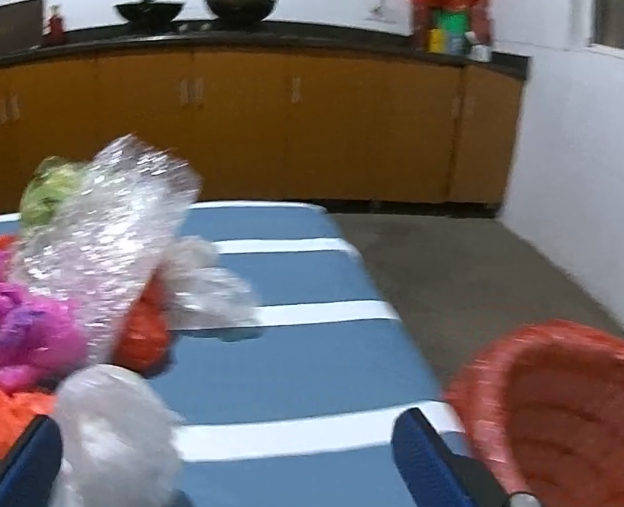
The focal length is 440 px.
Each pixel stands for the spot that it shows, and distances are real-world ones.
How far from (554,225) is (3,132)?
2.374m

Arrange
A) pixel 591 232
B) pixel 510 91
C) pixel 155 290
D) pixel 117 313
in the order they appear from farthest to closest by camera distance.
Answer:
pixel 510 91 → pixel 591 232 → pixel 155 290 → pixel 117 313

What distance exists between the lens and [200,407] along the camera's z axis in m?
0.256

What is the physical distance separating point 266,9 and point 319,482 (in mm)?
1877

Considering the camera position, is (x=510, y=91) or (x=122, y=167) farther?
(x=510, y=91)

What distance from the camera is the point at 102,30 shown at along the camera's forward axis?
5.816ft

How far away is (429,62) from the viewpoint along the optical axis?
1715 millimetres

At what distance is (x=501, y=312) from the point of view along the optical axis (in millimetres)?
1361

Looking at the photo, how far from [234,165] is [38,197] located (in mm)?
1449

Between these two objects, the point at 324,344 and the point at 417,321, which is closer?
the point at 324,344

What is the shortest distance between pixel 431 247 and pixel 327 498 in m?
1.625

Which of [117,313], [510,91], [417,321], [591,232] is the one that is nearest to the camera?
[117,313]

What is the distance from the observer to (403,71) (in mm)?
1707

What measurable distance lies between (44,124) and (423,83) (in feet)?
5.149

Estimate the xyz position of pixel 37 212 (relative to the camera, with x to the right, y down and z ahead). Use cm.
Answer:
(-21.9, -3.8, 30.3)

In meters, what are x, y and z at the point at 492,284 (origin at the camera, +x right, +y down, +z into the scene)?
(0.675, 0.099, 1.521)

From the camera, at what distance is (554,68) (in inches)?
64.21

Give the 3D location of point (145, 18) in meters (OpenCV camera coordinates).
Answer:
(-0.647, -1.020, 1.560)

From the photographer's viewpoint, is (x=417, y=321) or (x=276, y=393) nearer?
(x=276, y=393)

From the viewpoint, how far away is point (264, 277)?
412mm

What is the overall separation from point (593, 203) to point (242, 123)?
146.3 cm

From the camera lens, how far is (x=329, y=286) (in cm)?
41.1

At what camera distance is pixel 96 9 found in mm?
1725
